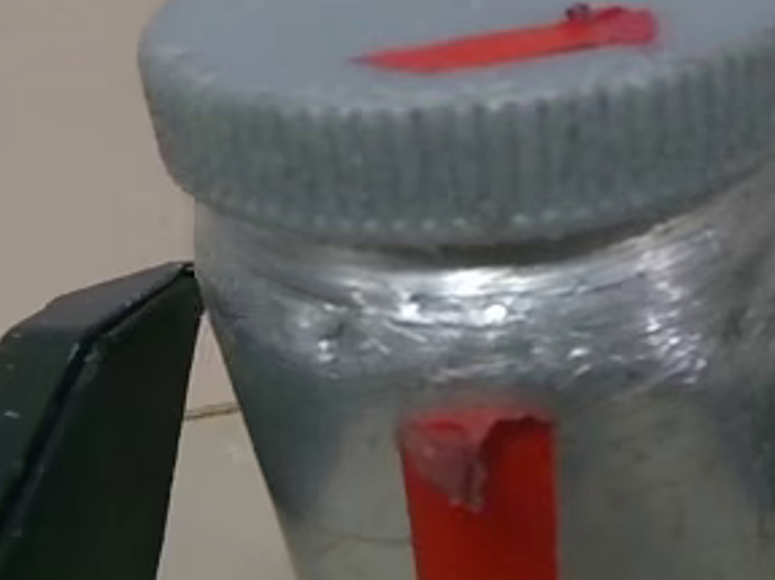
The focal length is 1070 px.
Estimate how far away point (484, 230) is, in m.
0.061
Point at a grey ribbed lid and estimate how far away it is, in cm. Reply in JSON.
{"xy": [287, 133], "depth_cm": 6.2}
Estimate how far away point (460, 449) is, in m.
0.065
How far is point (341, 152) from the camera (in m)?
0.061
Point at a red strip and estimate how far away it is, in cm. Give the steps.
Pixel: (611, 25)
Edges: (360, 59), (654, 19)
Size in pixels = sqrt((654 - 360)^2 + (59 - 19)^2) = 297 px
Actual size: about 1.8 cm
Depth = focal length * actual size / size in pixels = 1070 * 1.8 / 297 = 6.5 cm
